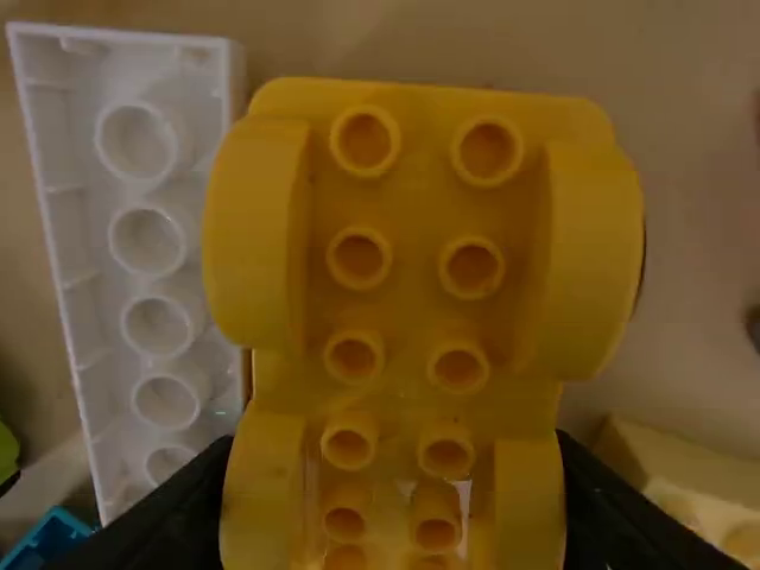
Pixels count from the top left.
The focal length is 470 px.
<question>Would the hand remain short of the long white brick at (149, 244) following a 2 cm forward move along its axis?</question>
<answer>no</answer>
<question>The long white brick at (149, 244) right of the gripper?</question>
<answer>no</answer>
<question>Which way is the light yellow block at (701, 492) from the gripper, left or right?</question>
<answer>right</answer>
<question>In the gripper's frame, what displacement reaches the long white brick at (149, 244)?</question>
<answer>left: 4.3 cm, up: 4.4 cm and forward: 0.7 cm</answer>
